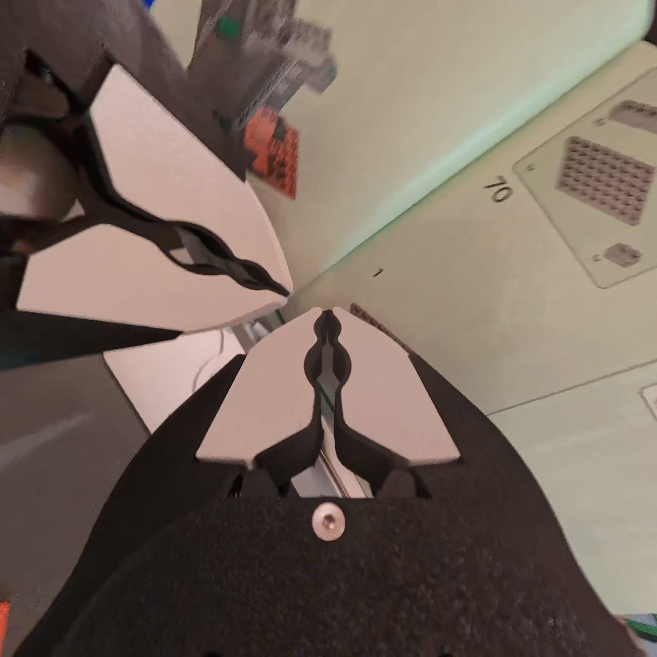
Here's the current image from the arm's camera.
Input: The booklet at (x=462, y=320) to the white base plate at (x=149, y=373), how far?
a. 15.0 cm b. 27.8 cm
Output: b. 27.8 cm
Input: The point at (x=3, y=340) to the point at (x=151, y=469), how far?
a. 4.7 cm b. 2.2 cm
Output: a. 4.7 cm
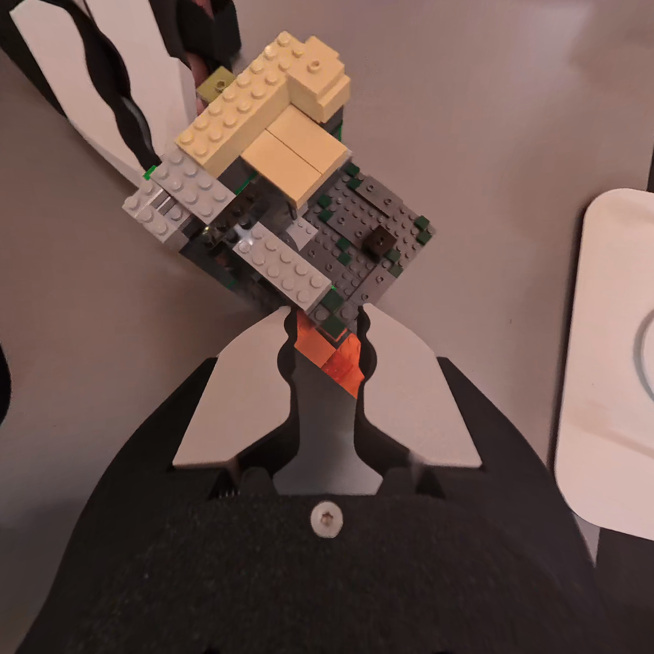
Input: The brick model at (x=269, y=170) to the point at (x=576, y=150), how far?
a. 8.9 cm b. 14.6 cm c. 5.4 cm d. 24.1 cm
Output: d. 24.1 cm
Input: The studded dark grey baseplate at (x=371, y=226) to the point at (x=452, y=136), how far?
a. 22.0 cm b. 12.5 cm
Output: b. 12.5 cm
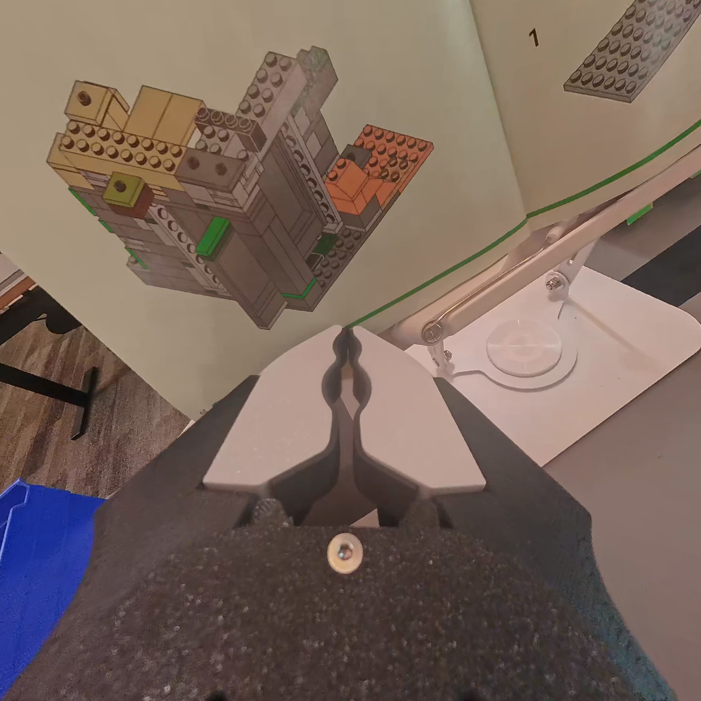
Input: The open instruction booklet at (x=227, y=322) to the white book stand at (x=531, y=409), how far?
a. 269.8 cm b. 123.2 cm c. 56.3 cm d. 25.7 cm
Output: d. 25.7 cm
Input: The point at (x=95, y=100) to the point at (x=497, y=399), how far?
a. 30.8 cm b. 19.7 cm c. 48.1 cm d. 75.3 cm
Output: a. 30.8 cm
